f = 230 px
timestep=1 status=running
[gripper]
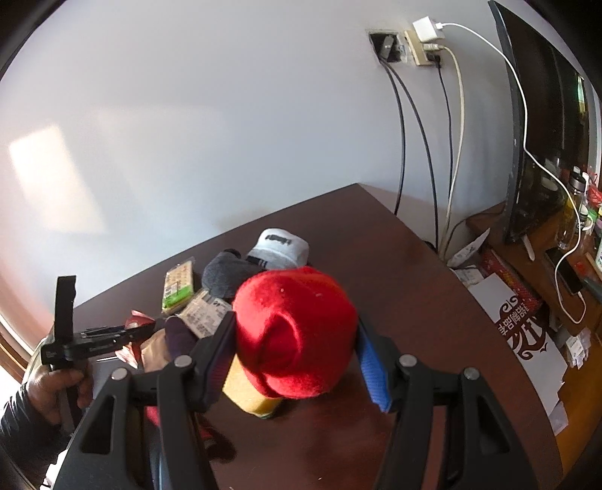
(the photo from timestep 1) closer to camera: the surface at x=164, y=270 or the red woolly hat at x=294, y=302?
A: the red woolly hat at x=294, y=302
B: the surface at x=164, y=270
A: the red woolly hat at x=294, y=302
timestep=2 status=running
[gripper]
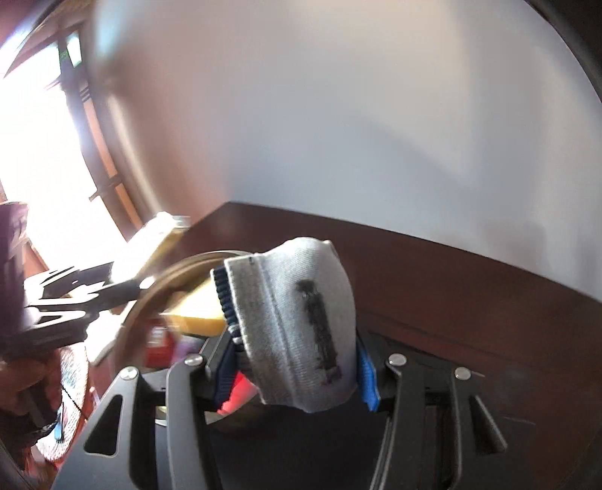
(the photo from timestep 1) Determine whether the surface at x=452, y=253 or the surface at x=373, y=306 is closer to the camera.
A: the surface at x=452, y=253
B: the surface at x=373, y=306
B: the surface at x=373, y=306
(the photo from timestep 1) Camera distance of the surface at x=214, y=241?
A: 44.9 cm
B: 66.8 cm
A: 44.9 cm
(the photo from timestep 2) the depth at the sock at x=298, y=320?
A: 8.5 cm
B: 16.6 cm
A: 8.5 cm
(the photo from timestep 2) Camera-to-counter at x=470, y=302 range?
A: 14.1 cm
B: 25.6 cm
B: 25.6 cm
